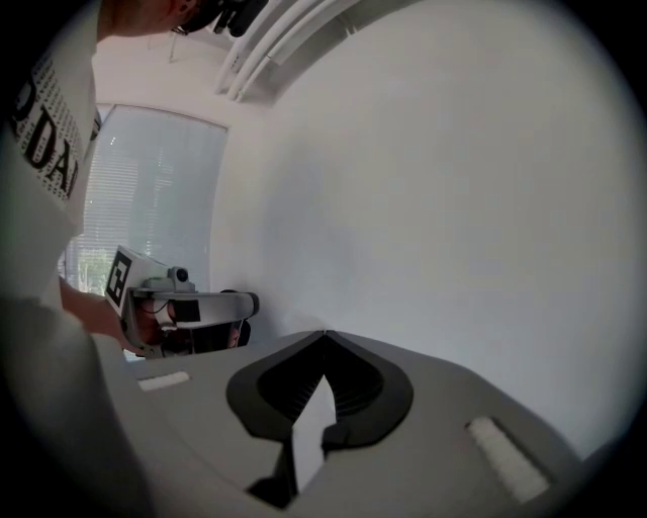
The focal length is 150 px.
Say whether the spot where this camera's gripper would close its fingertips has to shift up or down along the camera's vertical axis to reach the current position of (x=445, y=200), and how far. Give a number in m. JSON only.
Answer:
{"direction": "up", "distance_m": 0.192}

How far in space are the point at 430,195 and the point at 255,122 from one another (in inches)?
70.45

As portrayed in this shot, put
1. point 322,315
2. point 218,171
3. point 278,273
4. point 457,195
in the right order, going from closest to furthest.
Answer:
point 457,195 → point 322,315 → point 278,273 → point 218,171

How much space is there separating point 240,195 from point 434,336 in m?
1.518

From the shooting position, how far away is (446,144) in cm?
28.6

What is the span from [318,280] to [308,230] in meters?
0.224

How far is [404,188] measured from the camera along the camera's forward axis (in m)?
0.384

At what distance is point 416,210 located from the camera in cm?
36.6

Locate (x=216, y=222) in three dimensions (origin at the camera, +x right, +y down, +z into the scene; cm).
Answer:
(-85.2, -26.9, 104.0)

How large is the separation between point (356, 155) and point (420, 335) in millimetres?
619

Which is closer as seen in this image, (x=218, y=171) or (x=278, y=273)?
(x=278, y=273)

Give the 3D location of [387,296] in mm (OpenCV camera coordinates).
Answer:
(186, 121, 422)

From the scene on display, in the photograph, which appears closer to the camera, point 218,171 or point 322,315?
point 322,315

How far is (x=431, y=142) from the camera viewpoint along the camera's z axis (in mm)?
314

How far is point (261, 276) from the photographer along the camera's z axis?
3.179ft

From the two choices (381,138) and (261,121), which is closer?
(381,138)

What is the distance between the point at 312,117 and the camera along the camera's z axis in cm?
65.3

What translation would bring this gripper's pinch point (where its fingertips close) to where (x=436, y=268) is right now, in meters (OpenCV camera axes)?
(0.287, -0.021, 0.226)

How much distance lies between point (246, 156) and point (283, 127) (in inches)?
21.01

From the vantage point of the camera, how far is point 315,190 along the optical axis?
63.5cm

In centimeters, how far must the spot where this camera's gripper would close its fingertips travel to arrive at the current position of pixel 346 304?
44.1

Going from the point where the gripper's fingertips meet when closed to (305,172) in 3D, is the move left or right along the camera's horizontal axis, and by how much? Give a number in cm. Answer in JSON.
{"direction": "left", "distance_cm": 8.5}

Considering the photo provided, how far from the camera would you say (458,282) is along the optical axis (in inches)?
11.56

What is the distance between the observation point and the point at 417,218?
0.366 metres

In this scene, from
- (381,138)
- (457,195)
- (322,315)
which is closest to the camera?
(457,195)

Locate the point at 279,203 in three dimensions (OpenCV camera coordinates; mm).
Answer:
(-264, -305, 841)

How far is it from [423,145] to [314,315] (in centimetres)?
72.0
